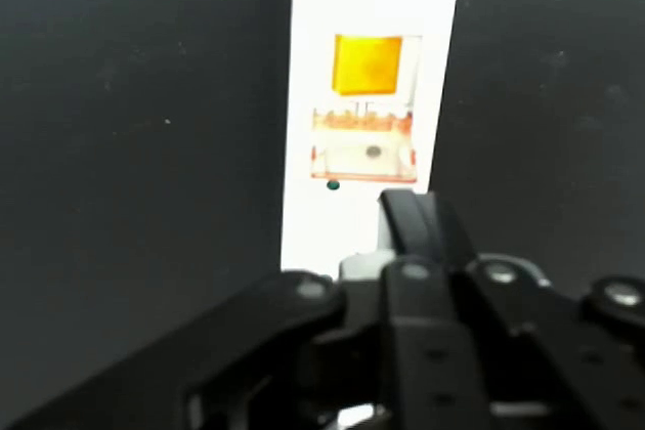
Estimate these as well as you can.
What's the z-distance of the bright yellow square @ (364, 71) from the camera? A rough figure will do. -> Looks like 9 inches.
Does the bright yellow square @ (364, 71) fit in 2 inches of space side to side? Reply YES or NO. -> YES
